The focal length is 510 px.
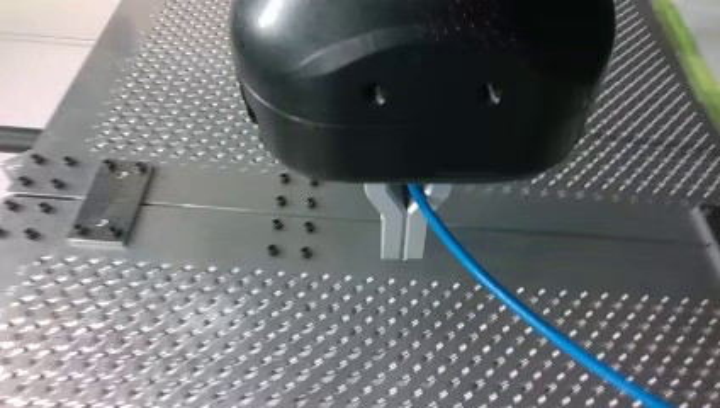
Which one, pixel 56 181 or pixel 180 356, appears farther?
pixel 56 181

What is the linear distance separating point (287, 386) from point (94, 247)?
8.52 inches

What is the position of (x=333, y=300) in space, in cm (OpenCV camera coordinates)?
(-2.8, 7.0, 44.8)

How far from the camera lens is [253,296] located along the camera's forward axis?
44.3 centimetres

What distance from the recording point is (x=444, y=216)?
52.1 centimetres

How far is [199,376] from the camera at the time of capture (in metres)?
0.395

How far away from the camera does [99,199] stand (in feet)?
1.590

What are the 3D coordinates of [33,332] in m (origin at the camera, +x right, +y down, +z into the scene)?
(-0.259, 0.087, 0.403)

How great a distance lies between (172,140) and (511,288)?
1.239 feet

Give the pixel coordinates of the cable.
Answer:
(527, 317)

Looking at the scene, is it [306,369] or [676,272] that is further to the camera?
[676,272]

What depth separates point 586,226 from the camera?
532 mm

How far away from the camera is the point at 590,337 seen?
45.3 cm

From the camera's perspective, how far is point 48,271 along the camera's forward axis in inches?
17.34

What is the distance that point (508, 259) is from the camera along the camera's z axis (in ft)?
1.626

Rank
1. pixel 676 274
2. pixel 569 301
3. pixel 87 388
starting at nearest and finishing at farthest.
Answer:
1. pixel 87 388
2. pixel 569 301
3. pixel 676 274

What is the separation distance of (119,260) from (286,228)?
5.78 inches

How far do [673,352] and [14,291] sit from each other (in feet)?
1.848
